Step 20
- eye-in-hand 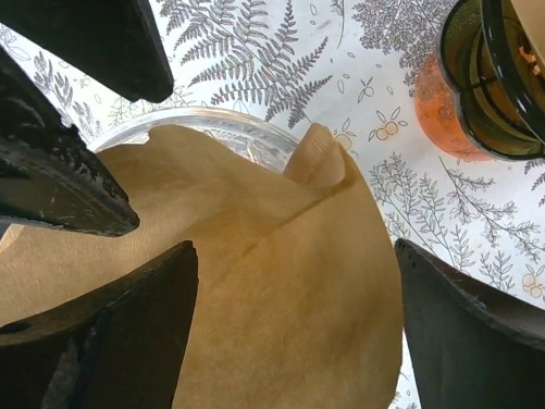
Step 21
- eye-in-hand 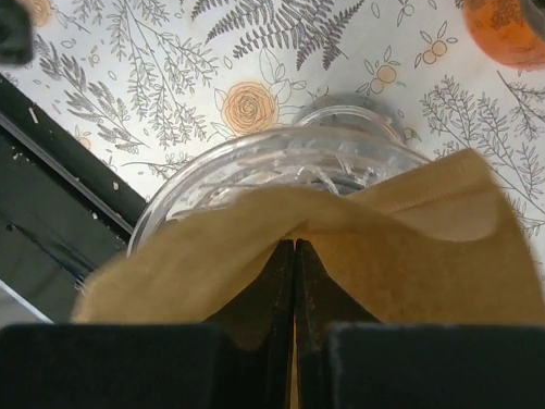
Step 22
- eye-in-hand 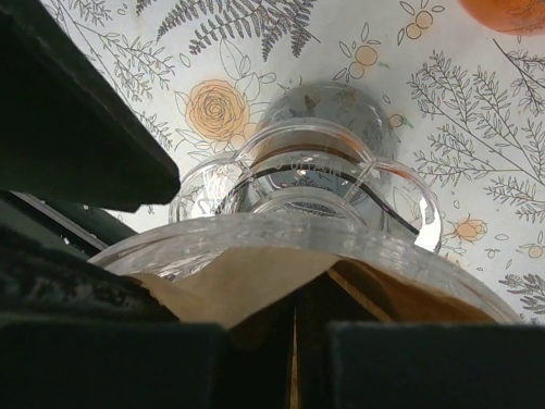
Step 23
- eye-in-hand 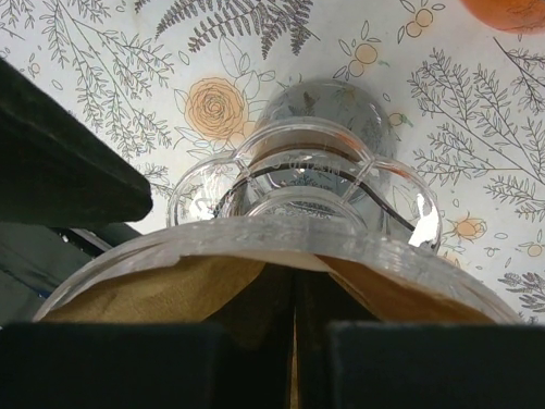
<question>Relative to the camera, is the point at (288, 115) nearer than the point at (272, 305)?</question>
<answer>No</answer>
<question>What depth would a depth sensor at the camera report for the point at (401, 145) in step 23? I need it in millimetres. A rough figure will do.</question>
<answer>~262mm</answer>
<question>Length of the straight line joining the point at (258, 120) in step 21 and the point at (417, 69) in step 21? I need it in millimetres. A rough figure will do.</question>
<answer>~115mm</answer>
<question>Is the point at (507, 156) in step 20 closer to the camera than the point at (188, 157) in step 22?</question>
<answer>Yes</answer>
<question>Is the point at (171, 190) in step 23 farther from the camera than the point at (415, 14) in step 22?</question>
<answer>Yes</answer>
